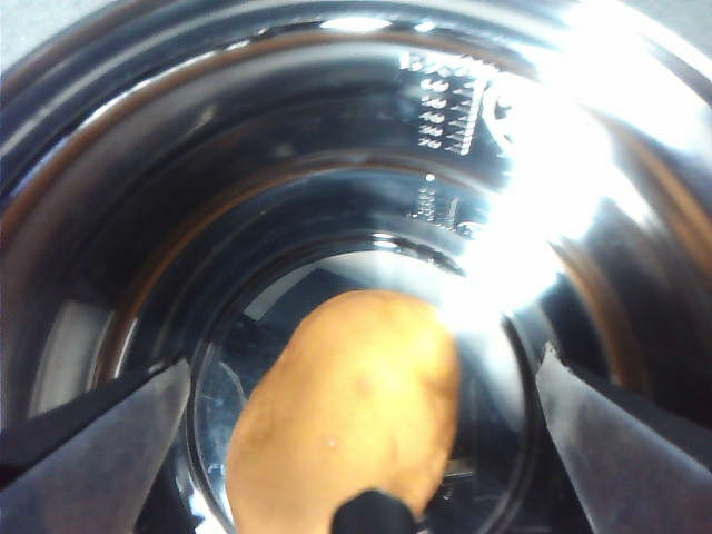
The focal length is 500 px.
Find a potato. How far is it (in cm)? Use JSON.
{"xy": [349, 416], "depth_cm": 12.8}
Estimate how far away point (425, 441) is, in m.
0.129
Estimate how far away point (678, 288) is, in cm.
13.2
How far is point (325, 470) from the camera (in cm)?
12.5
